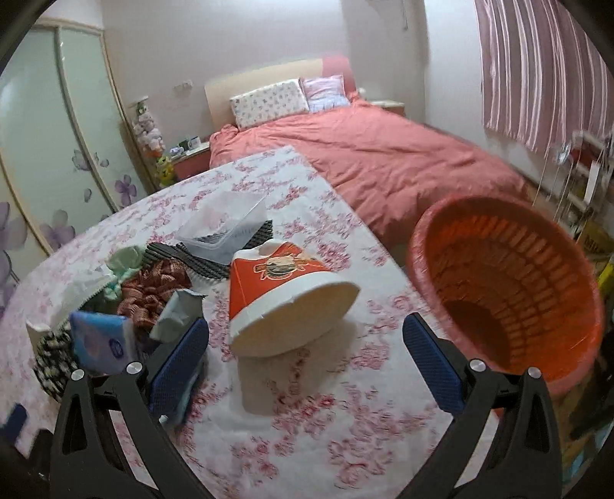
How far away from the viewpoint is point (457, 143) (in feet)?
3.340

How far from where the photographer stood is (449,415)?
0.098 meters

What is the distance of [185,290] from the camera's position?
0.155 m

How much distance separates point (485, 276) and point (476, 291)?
4.2 cm

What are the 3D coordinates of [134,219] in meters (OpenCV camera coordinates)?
(-0.334, -0.059, 0.371)

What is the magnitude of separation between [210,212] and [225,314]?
0.591 ft

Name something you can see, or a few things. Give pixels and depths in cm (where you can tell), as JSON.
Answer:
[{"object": "orange paper cup", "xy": [284, 296], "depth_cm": 12.8}, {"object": "orange slatted basket", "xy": [510, 284]}]

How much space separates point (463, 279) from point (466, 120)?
2.638 m

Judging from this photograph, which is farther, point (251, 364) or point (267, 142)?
point (267, 142)

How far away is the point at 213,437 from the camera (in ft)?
0.360

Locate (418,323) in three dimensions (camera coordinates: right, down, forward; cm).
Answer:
(4.9, 3.2, 9.2)

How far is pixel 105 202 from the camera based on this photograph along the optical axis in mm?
1264

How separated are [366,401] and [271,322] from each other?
7.6 centimetres

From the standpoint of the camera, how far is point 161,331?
5.29 inches

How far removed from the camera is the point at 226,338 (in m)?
0.168

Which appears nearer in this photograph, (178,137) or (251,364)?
(251,364)

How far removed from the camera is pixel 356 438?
0.336 ft

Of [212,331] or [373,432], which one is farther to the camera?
[212,331]
